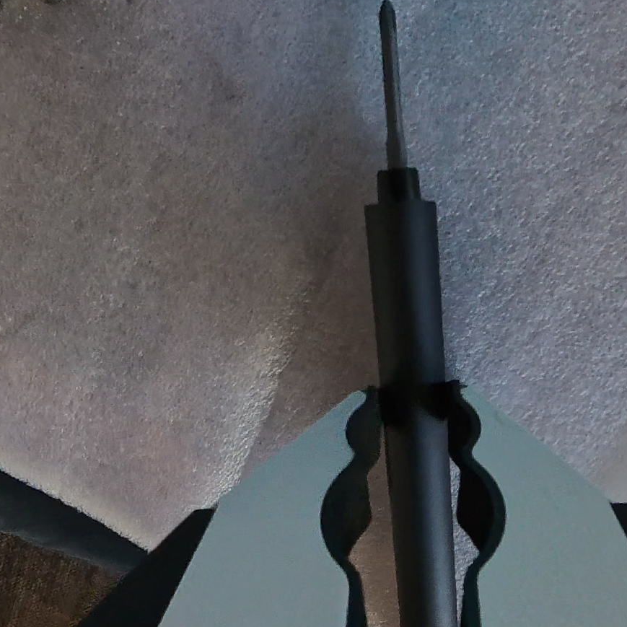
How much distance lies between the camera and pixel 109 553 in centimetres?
39.5

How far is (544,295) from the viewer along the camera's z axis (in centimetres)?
14.0

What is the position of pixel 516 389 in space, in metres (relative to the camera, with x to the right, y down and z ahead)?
(0.053, 0.020, 0.144)

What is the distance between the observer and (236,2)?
15.7cm

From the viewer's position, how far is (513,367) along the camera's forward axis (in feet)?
0.471

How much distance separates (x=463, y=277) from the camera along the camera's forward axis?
0.146m

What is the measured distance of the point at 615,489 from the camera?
0.138m

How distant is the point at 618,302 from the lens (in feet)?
0.442

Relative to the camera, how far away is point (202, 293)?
16.8 cm

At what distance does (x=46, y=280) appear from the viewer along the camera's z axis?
0.181m
